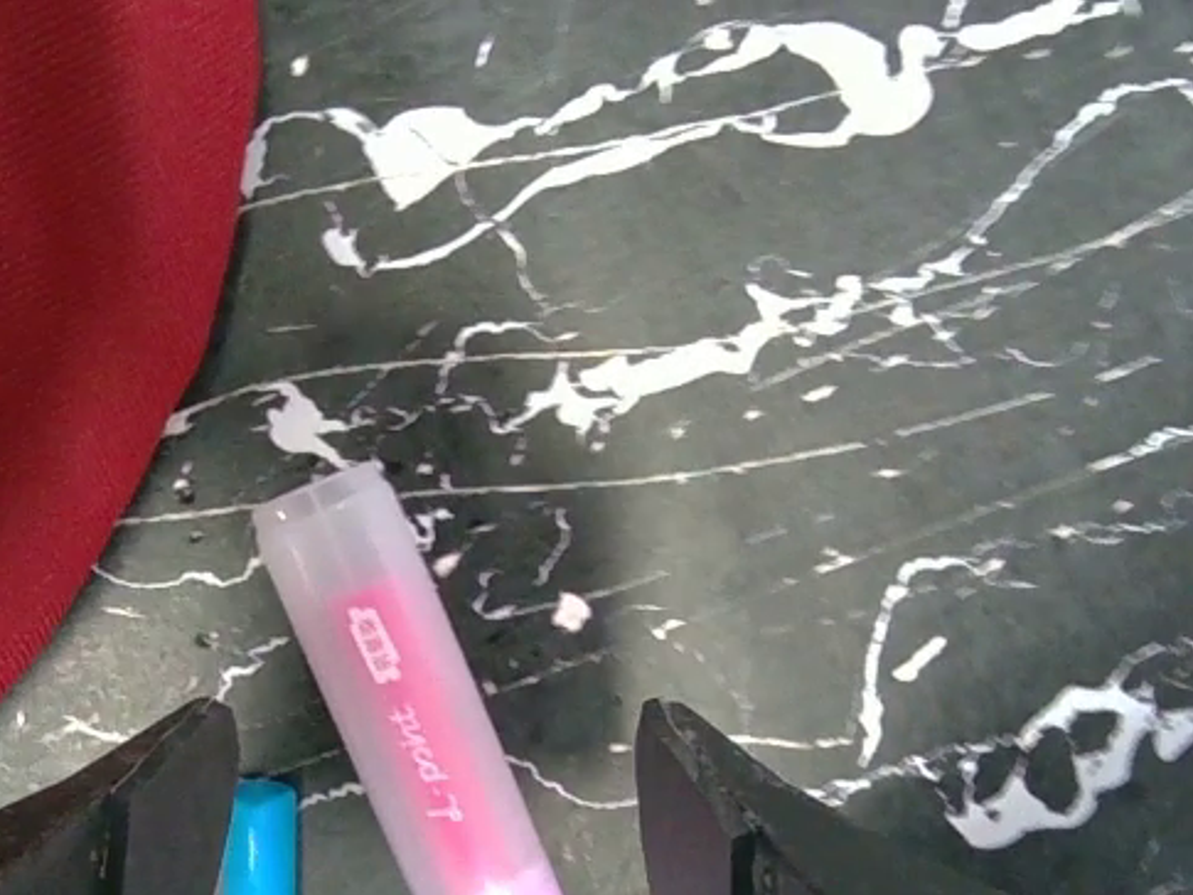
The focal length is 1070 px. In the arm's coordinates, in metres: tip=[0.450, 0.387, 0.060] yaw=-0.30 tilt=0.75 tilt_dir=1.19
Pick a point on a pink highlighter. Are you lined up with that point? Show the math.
Pink highlighter: pixel (439, 807)
Going straight down, the gripper lands at: (425, 688)
Gap right in the picture ≈ 0.002 m
Gap up in the picture ≈ -0.020 m
Picture right, in the arm's axes = (cos(yaw), sin(yaw)) = (cos(-0.30), sin(-0.30)) = (0.955, -0.296)
Picture up, in the arm's axes = (-sin(yaw), cos(yaw)) = (0.296, 0.955)
Move = gap right × picture right + gap up × picture up = 0.002 × (0.955, -0.296) + (-0.020) × (0.296, 0.955) = (-0.004, -0.020) m
Goal = tip + move = (0.450, 0.387) + (-0.004, -0.020) = (0.446, 0.367) m
Length of the move = √((-0.004)² + (-0.020)²) = 0.02040 m
Lined up (within 0.02 m)? 0.02040 ≥ 0.02, so no
